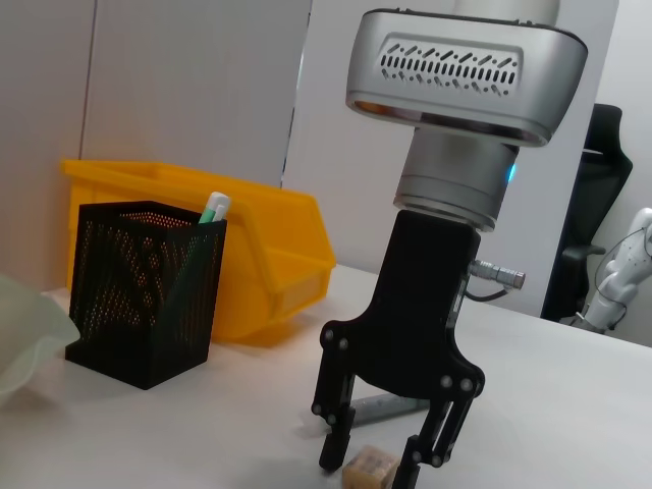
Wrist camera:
The distance from the camera to the eraser at column 368, row 471 comes out to 13.2 inches.
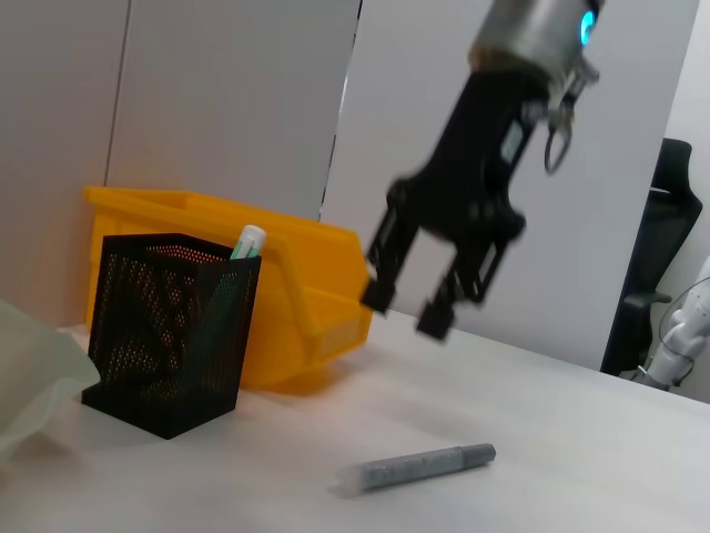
The distance from the camera to the art knife at column 416, row 469 comes out to 16.3 inches.
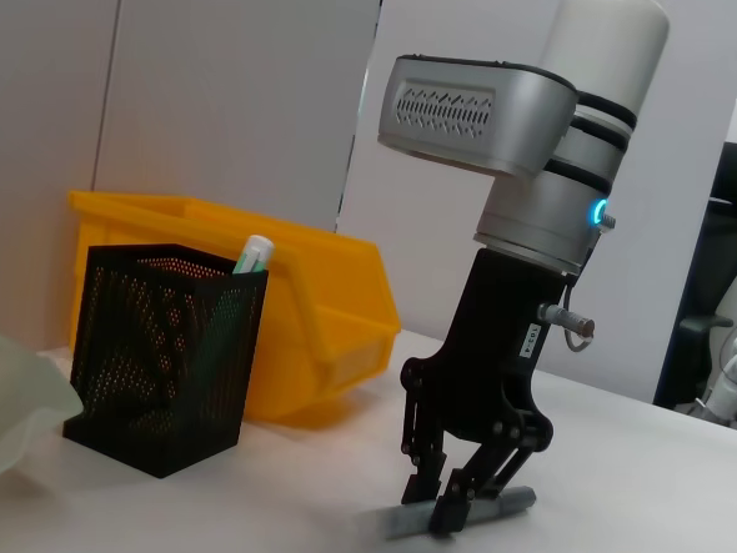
The distance from the camera to the glue at column 255, row 251 comes out to 17.2 inches.
